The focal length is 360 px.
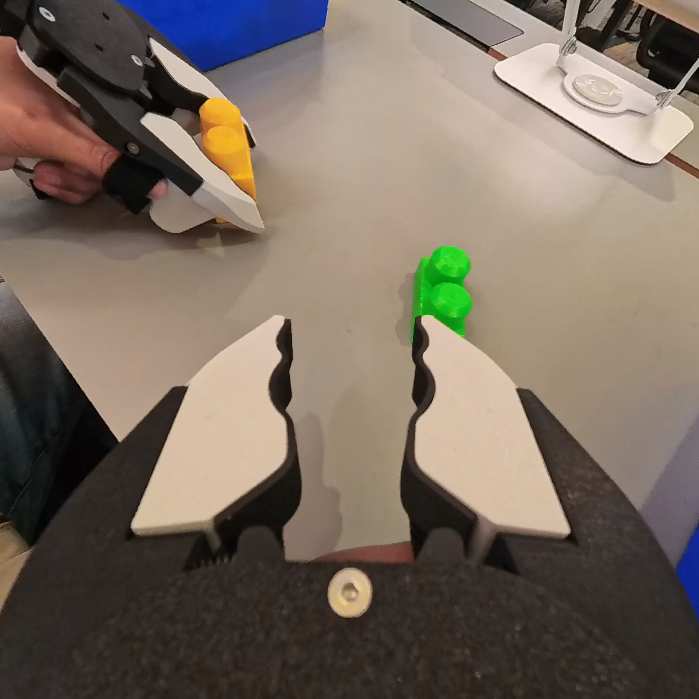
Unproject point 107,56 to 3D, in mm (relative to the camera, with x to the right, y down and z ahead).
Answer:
(-123, -151, 183)

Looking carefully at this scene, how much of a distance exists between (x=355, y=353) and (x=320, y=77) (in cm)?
33.7

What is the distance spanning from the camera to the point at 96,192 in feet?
0.891

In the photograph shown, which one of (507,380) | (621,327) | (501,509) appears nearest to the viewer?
(501,509)

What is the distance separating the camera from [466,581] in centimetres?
5.0

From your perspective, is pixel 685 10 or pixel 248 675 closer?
pixel 248 675

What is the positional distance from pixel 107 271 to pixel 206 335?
8.5 centimetres

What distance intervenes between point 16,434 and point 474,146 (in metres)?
0.549

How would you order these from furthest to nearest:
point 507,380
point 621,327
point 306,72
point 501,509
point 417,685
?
point 306,72
point 621,327
point 507,380
point 501,509
point 417,685

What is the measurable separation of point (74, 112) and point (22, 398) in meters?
0.315

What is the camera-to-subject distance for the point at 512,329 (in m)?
0.261

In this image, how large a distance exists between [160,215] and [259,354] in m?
0.193

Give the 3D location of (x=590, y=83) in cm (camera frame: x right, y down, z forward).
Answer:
(30.2, -33.2, 43.6)

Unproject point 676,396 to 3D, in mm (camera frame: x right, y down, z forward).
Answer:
(234, 33, 251)

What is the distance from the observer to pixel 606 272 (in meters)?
0.302

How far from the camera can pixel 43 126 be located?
19.4 cm

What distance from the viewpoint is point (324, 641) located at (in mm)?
45

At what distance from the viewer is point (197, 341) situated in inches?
8.91

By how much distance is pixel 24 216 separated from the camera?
254mm

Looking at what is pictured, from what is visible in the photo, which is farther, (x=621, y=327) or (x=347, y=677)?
(x=621, y=327)

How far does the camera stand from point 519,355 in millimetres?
251

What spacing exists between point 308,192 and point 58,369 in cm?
34.8

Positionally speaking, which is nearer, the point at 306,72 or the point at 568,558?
the point at 568,558
